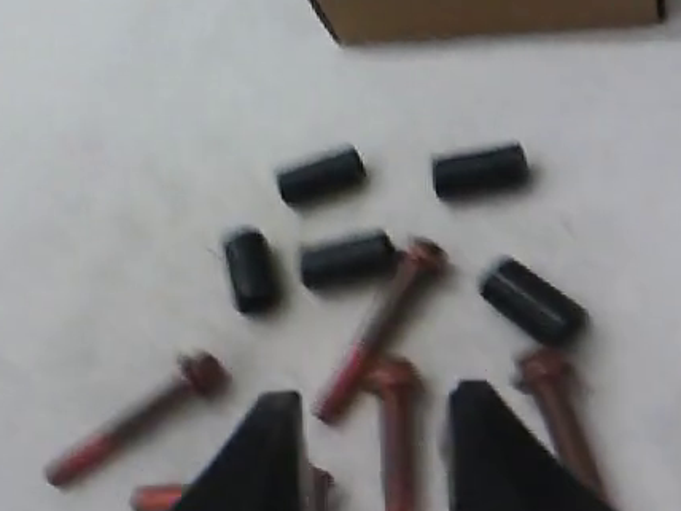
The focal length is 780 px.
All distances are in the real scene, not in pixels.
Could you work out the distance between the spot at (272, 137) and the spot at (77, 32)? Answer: Approximately 0.186 metres.
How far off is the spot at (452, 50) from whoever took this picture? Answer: Approximately 0.340 metres.
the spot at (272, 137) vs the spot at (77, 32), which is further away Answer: The spot at (77, 32).
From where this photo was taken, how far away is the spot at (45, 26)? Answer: Approximately 0.485 metres.
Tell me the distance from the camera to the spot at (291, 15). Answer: Approximately 0.398 metres.
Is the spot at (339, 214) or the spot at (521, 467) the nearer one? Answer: The spot at (521, 467).
